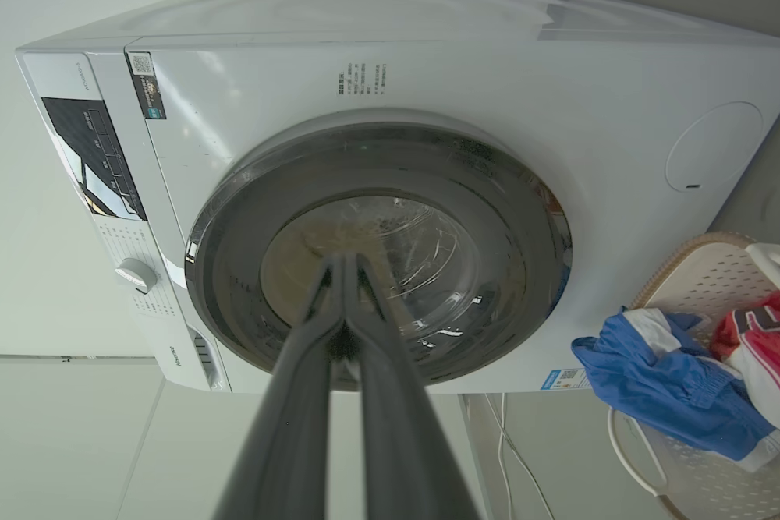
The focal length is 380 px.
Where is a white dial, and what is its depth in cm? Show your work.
Position in the image: (137, 274)
Edges: (122, 261), (153, 286)
Size in the image = √((153 - 122)² + (286 - 261)²) = 40 px
True size ≈ 5.5 cm
Depth = focal length × true size / size in the image = 380 × 5.5 / 40 = 52.2 cm
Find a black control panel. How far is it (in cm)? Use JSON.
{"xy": [93, 157], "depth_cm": 45.1}
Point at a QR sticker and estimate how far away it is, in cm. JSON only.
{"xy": [147, 86], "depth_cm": 39.0}
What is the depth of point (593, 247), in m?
0.512
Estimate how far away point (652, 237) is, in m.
0.503
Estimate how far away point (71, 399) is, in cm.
148.3
